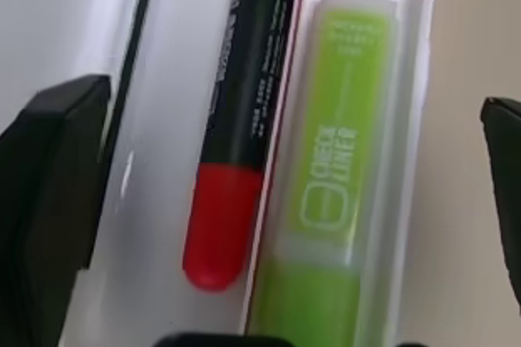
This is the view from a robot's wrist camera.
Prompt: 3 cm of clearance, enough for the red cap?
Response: yep

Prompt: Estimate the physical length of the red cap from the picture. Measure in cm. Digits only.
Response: 3.4

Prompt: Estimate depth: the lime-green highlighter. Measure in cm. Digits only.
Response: 17.9

